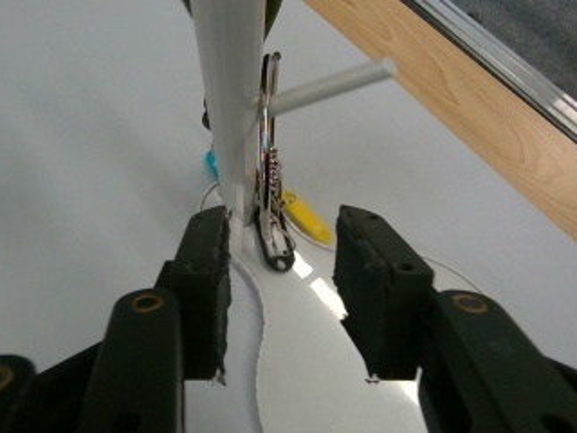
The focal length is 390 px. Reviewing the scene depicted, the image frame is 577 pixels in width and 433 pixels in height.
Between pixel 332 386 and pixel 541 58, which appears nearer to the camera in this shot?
pixel 332 386

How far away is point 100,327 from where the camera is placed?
0.248 m

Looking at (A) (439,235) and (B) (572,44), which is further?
(B) (572,44)

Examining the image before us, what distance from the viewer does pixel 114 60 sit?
314mm

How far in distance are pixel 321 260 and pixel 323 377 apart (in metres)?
0.073

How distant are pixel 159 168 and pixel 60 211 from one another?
7.8 cm

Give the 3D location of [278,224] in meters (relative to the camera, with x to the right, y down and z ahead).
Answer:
(-0.007, 0.006, 0.269)

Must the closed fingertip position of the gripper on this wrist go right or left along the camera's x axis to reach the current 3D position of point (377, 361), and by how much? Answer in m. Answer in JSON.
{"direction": "right", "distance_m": 0.020}

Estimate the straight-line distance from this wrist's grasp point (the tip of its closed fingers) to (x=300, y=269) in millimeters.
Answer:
151

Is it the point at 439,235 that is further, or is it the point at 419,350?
the point at 439,235

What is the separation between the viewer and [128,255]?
0.265 m

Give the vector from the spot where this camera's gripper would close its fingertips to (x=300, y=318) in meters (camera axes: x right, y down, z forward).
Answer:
(0.009, 0.058, 0.138)

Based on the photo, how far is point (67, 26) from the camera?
1.053ft

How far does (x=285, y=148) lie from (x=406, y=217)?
102 millimetres

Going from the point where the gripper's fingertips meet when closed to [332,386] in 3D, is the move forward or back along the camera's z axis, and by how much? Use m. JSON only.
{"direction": "forward", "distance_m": 0.127}

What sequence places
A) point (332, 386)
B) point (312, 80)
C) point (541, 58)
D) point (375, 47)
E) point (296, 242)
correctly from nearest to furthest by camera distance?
point (332, 386) < point (296, 242) < point (312, 80) < point (375, 47) < point (541, 58)

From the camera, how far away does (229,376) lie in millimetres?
247

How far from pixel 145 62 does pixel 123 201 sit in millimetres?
124

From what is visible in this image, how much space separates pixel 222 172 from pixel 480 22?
1.269 meters

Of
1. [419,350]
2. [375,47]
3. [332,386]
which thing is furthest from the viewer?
[375,47]

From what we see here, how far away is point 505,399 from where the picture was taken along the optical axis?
5.2 centimetres

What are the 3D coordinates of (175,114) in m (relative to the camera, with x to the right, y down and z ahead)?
(-0.089, -0.081, 0.303)

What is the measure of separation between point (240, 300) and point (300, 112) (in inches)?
6.04

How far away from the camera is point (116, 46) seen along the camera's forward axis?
31.9 cm

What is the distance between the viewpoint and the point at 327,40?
0.338m

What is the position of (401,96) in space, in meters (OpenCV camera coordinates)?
(0.090, -0.097, 0.326)

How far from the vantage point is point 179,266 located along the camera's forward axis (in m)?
0.077
